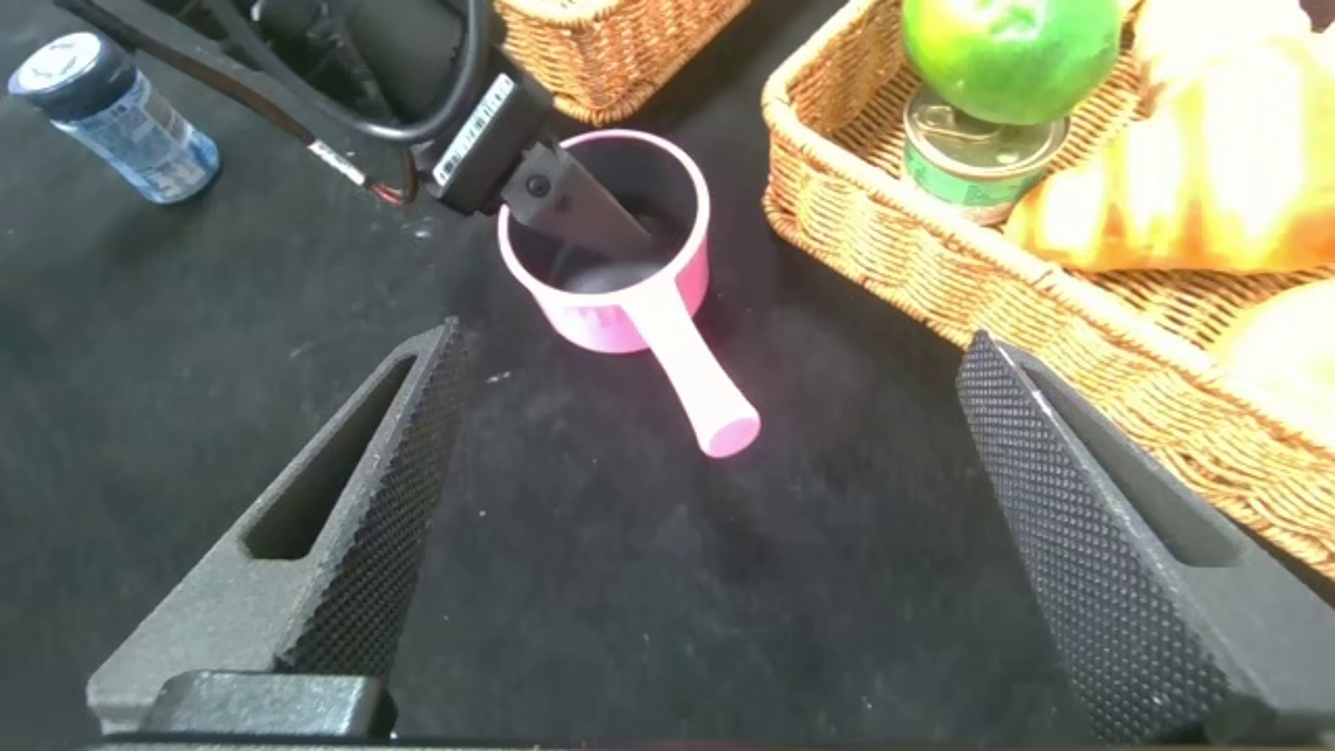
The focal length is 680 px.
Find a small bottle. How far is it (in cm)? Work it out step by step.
Position in the image: (80, 82)
Edges: (94, 150), (148, 80)
Apparent size = √((148 - 94)² + (150 - 80)²) = 88 px
Physical size ≈ 4.6 cm
Depth = focal length · physical size / apparent size = 680 · 4.6 / 88 = 35.5 cm
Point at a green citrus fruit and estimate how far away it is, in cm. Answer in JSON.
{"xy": [1012, 59], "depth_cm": 24.0}
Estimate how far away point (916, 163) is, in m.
0.294
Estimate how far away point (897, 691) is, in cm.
24.0
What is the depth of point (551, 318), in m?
0.300
